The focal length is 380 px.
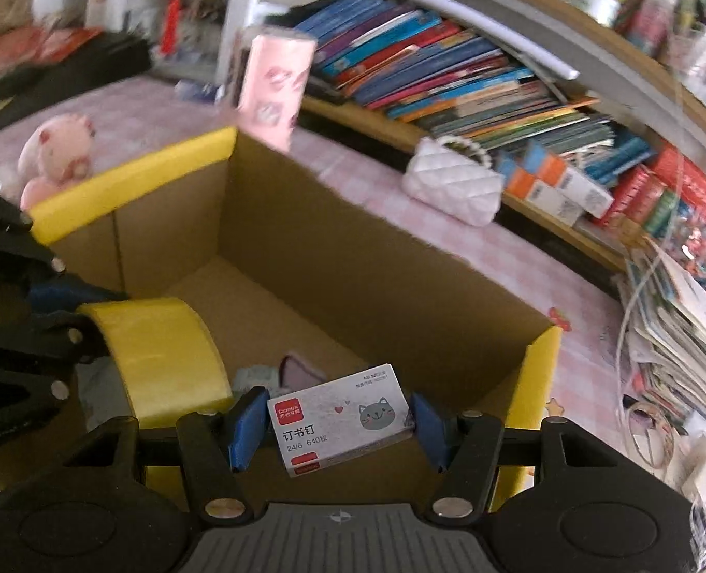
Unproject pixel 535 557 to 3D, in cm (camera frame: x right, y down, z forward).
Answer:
(2.7, 3.8, 4.1)

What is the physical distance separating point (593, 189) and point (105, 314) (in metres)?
0.581

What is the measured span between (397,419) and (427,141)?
1.412ft

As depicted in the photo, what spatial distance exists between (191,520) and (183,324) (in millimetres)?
101

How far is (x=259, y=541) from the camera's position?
44 mm

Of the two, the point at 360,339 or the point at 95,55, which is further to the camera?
the point at 95,55

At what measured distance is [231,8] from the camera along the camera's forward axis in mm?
451

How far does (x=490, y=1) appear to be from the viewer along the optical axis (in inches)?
18.17

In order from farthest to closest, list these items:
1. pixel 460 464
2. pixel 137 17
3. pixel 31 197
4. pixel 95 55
1. pixel 137 17
2. pixel 95 55
3. pixel 31 197
4. pixel 460 464

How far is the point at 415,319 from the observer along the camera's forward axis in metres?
0.235

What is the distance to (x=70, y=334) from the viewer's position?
112 millimetres

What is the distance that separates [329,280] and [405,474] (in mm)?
138

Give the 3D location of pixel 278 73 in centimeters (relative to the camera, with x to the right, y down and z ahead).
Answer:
(-6.8, -20.2, 32.2)

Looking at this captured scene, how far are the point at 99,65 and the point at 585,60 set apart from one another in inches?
32.16

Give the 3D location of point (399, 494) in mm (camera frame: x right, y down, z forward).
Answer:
(30, 129, 217)

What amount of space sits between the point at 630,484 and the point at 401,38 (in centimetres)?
60.0

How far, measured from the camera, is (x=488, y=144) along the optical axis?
53.7cm

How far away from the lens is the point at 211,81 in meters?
0.626

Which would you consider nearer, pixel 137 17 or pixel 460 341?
pixel 460 341

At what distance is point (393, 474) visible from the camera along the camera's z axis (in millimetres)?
226

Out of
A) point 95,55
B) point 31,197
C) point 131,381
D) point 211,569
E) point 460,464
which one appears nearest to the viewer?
point 211,569

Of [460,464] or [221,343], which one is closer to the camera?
[460,464]

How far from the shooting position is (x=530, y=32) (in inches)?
18.77
